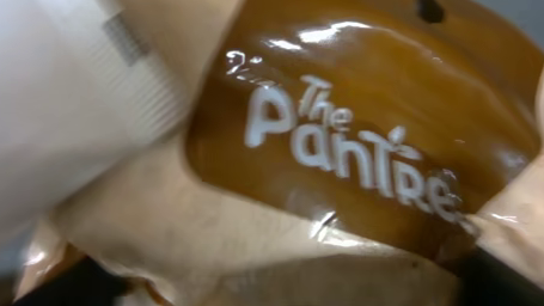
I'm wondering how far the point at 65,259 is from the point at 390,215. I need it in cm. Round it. approximately 7 cm
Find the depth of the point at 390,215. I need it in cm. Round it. approximately 8 cm
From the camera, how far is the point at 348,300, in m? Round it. approximately 0.08 m
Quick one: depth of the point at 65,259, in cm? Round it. approximately 8 cm
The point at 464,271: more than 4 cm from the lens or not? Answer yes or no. yes
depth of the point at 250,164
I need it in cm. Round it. approximately 8 cm
